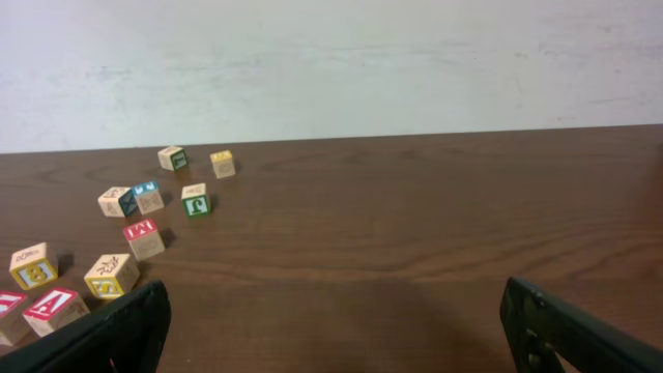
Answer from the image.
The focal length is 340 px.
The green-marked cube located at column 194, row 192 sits 37 centimetres from the gripper's fingertips.
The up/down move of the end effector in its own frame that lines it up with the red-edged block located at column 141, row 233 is 12 centimetres down.
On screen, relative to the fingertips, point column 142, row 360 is lower.
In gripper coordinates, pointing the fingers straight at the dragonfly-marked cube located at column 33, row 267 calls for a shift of 30 centimetres to the left and 14 centimetres down.
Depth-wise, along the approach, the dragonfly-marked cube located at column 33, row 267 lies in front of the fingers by 19 centimetres.
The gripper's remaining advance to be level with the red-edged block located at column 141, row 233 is 23 centimetres.
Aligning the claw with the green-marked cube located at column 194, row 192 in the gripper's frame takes 17 centimetres to the left and 11 centimetres down.
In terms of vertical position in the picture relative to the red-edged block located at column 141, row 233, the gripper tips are further down.
